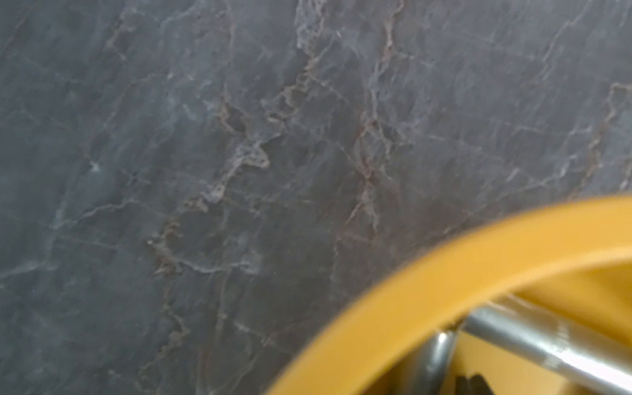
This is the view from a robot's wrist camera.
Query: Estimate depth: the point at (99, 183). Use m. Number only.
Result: 0.118
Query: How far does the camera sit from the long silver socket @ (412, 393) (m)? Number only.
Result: 0.094
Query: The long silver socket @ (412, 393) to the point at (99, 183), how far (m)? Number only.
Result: 0.093
